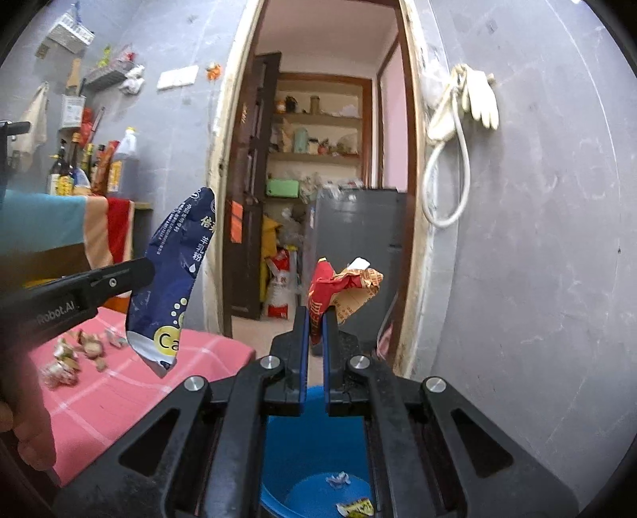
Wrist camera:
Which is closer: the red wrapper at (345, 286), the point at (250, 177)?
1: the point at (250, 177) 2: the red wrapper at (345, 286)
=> 2
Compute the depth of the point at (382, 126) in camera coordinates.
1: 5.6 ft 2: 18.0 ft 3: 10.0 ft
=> 1
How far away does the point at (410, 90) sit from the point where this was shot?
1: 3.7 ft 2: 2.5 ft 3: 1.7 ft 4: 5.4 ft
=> 2
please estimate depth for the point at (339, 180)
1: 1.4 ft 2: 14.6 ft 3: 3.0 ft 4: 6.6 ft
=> 4
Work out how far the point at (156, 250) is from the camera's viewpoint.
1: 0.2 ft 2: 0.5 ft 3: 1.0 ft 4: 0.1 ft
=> 2
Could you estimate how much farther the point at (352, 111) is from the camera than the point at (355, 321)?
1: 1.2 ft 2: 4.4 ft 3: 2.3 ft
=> 3
